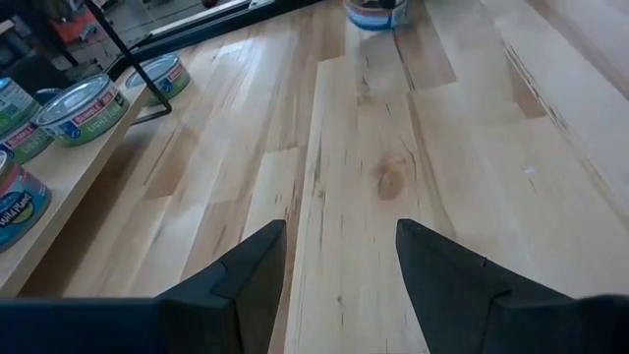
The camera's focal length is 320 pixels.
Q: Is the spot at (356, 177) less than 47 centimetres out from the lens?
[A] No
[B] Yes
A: [B]
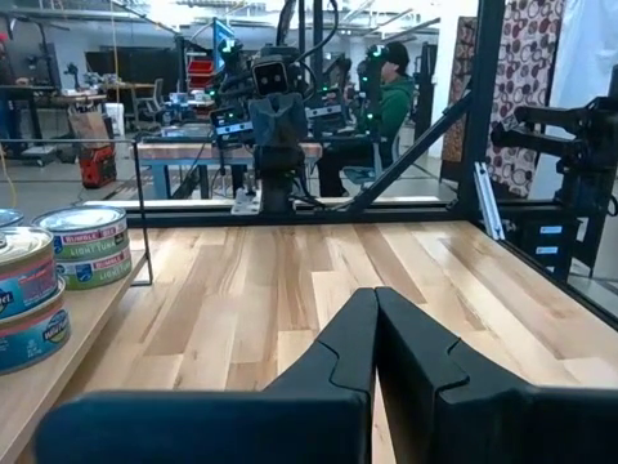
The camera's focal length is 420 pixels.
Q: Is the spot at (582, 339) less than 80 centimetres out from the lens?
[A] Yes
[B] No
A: [A]
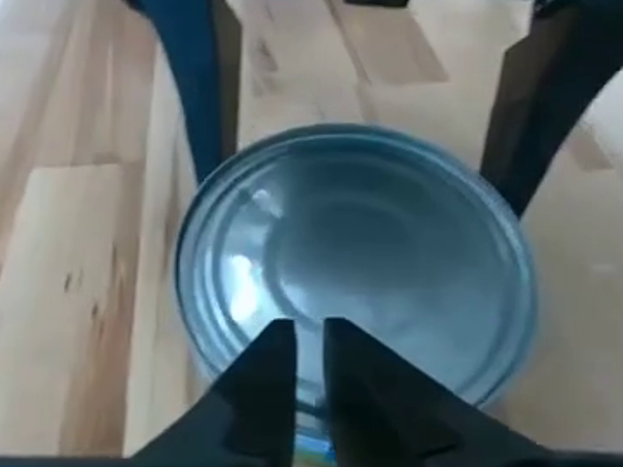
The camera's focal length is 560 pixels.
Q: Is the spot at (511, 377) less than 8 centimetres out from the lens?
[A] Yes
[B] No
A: [B]
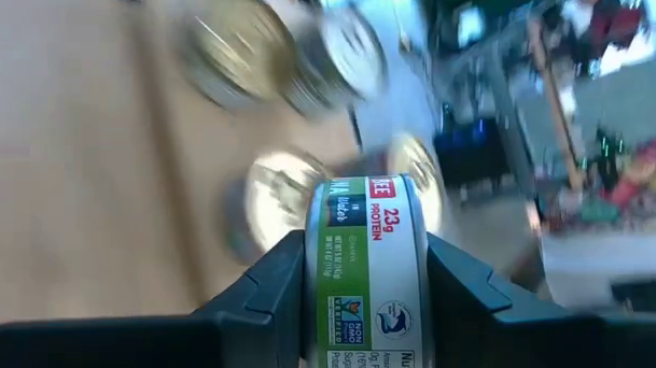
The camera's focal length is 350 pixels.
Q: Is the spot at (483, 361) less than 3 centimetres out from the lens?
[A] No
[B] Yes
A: [A]
